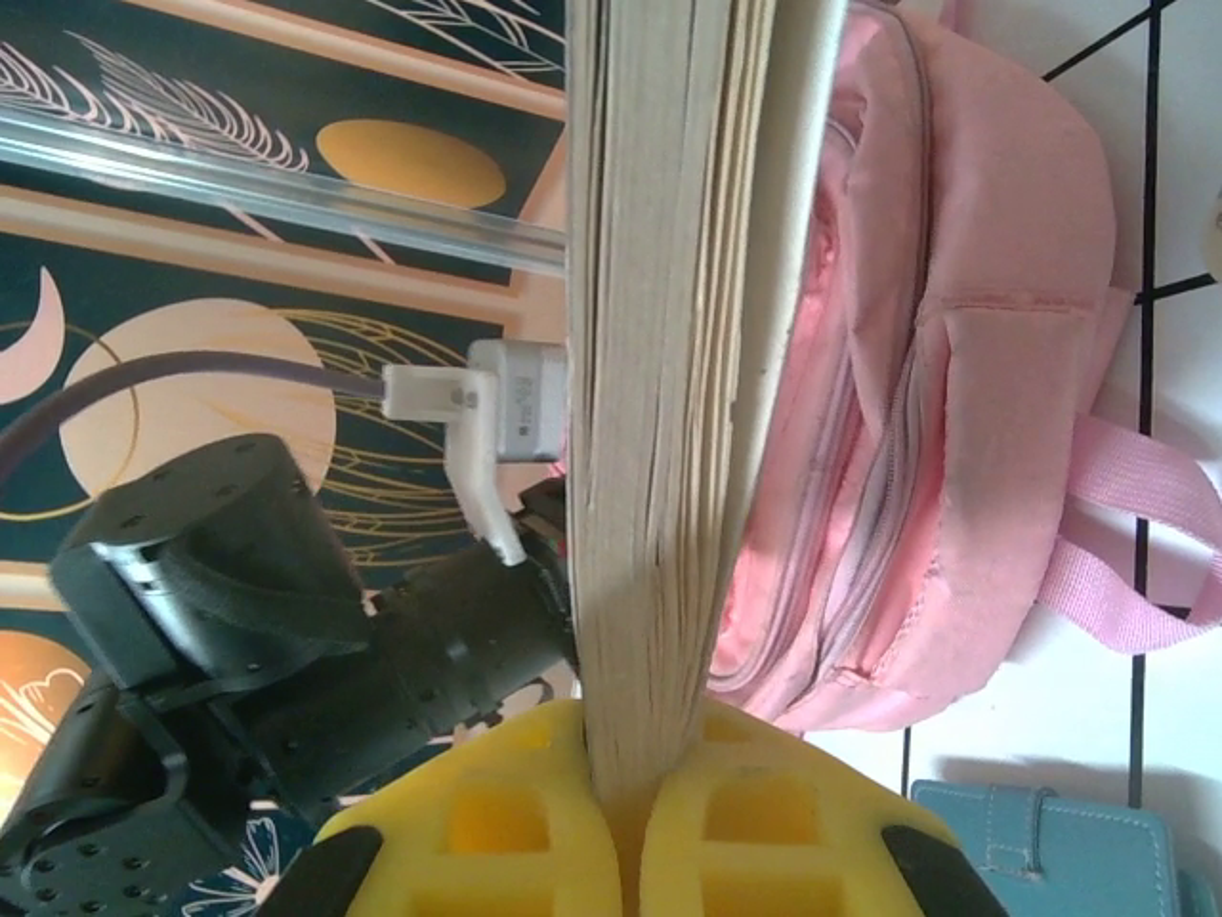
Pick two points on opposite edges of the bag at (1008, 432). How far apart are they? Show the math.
Real size ≈ 20.8 cm
Edge pixels: (953, 699), (1075, 113)
Size in the image = √((1075 - 953)² + (699 - 113)²) = 599 px
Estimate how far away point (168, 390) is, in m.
0.75
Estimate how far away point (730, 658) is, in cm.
34.1
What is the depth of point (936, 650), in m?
0.25
